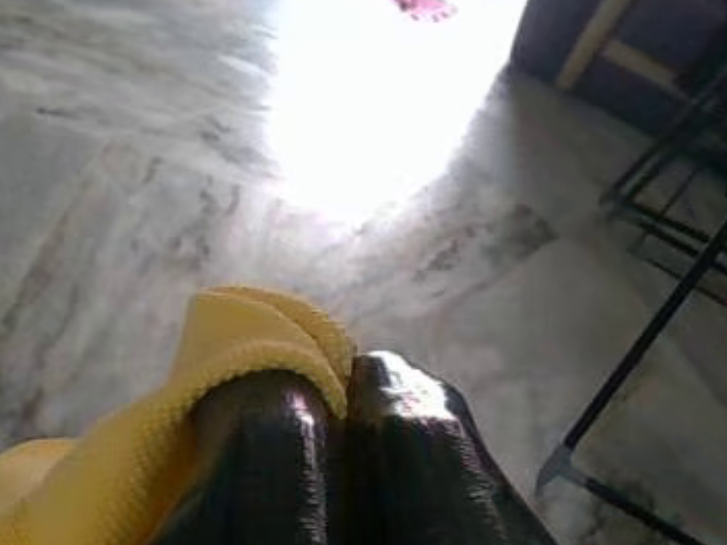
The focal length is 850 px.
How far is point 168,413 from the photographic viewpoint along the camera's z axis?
0.273 feet

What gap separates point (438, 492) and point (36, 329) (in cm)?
98.4

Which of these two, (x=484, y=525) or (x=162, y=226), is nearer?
(x=484, y=525)

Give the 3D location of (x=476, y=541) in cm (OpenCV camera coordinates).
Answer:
(0.8, 2.0, 6.2)

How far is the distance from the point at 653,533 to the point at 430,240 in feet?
1.823

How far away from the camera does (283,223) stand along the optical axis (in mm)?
1286

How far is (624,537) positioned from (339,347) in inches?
43.63

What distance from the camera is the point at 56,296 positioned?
3.323ft

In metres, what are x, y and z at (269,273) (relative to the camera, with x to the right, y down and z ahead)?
(-0.135, 0.002, 1.196)

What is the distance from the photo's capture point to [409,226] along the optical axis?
1.415 metres

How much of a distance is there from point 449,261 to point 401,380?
1309 mm

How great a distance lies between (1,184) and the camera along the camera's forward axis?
1.113 metres

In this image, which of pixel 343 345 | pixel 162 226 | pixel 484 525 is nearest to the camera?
pixel 484 525

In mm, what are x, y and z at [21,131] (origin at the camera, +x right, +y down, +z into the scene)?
(-503, -209, 1208)

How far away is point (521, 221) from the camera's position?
5.104 feet

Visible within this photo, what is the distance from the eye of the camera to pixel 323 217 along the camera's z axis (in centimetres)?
133.8

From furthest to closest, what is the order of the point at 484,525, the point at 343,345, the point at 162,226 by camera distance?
the point at 162,226 > the point at 343,345 > the point at 484,525

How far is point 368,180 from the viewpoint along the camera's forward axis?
1.465 metres

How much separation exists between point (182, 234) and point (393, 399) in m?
1.136

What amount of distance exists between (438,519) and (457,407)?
17mm

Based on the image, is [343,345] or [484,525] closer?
[484,525]

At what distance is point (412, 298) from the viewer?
4.196 ft
